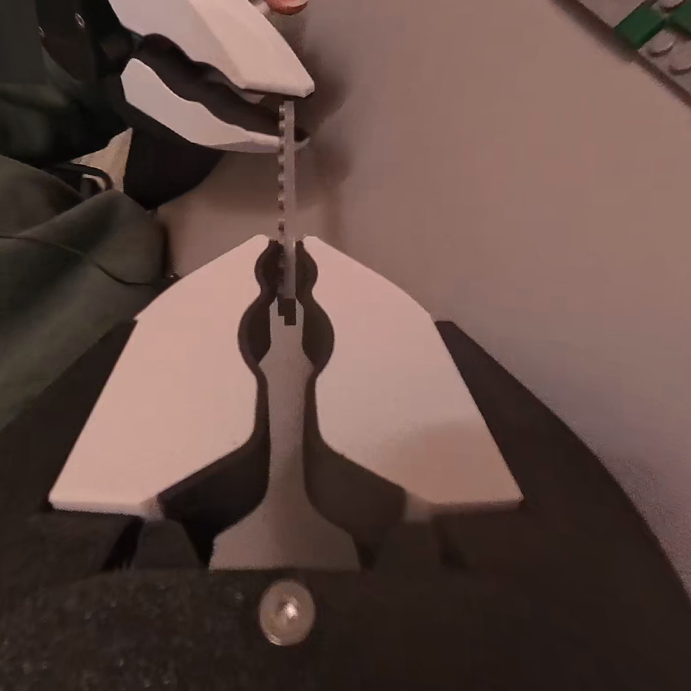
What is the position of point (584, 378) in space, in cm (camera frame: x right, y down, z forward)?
(5.6, 0.6, 12.8)

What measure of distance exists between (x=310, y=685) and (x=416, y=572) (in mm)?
17

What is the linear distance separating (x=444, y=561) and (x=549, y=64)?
0.143 m

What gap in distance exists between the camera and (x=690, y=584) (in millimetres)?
111

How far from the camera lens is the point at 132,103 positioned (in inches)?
7.66

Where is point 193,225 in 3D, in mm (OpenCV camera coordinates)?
(-105, -83, 308)

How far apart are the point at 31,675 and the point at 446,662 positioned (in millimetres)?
39

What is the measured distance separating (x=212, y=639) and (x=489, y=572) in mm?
32

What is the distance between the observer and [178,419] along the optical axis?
7.5cm

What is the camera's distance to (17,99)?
0.329m

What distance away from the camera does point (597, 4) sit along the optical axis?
0.420 ft

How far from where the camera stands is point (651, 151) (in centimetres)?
12.2

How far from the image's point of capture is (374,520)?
7.5 centimetres

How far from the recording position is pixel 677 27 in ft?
0.384

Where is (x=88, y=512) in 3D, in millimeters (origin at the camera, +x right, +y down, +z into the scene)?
(-34, 21, 63)

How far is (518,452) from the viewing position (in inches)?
3.03
